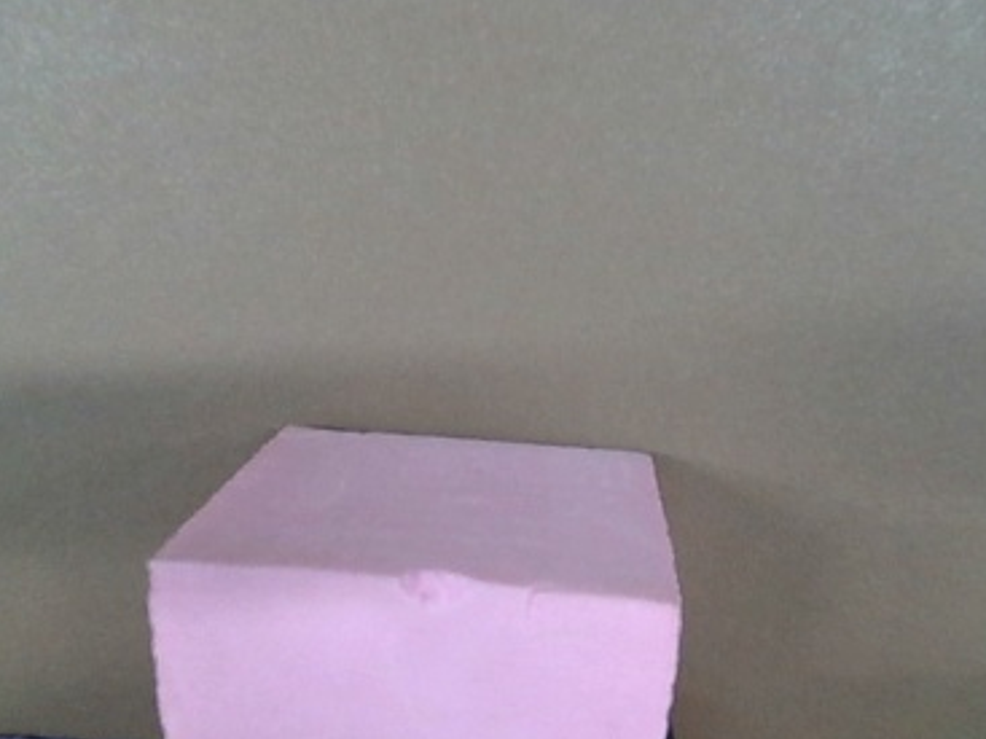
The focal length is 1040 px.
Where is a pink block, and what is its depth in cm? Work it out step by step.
Pixel: (407, 624)
Edge pixels: (151, 607), (676, 644)
Size in the image = √((676 − 151)² + (644 − 607)²) = 526 px
True size ≈ 5.8 cm
Depth = focal length × true size ÷ size in the image = 1040 × 5.8 ÷ 526 = 11.5 cm
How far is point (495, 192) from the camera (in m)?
0.17
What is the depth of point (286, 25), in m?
0.17
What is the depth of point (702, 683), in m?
0.18
